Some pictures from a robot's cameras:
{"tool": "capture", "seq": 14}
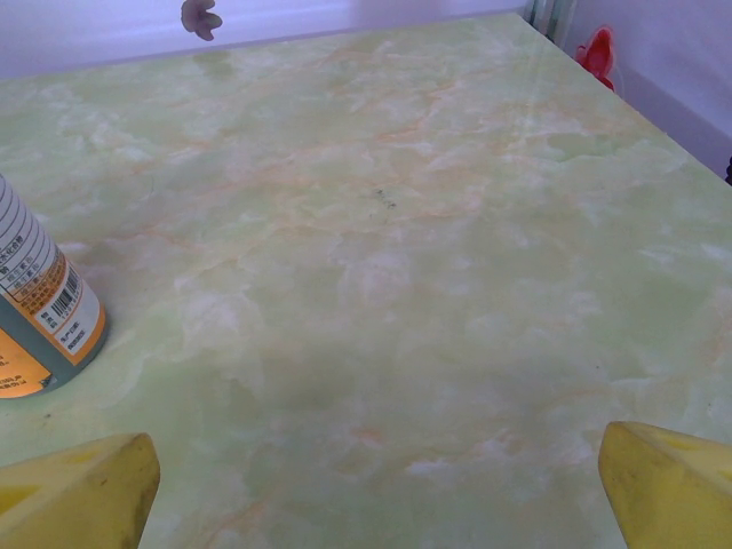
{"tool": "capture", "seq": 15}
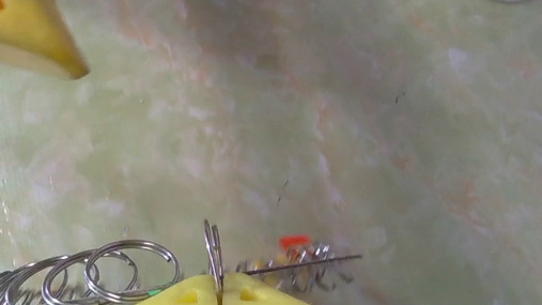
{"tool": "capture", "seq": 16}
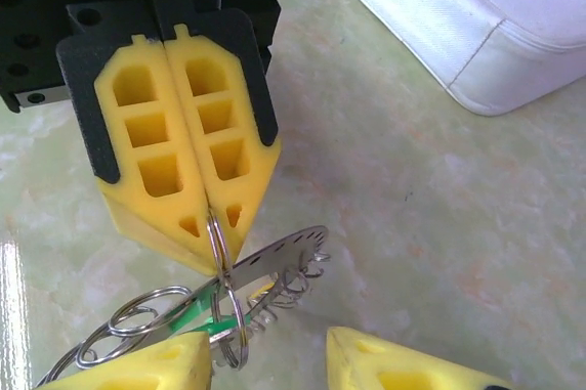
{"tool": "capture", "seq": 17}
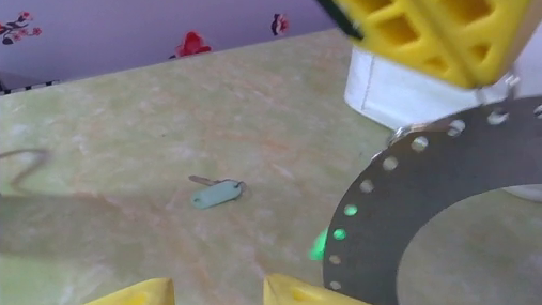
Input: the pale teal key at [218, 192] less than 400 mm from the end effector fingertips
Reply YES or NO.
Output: YES
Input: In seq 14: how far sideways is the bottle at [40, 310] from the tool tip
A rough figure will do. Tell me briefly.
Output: Roughly 117 mm left.
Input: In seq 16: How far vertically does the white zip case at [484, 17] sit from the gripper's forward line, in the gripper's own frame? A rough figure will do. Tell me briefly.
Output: 66 mm up.
